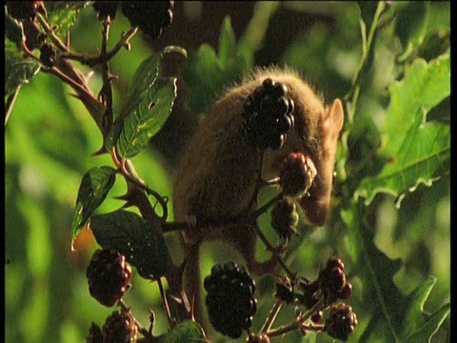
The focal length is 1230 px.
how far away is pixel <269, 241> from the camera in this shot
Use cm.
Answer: 38.0 cm
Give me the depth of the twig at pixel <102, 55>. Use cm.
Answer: 35.9 cm
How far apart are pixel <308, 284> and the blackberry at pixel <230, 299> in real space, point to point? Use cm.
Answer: 3.3 cm
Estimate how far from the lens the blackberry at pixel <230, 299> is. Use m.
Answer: 0.348 m
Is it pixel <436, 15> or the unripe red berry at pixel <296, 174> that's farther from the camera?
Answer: pixel <436, 15>
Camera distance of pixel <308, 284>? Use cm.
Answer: 37.1 cm
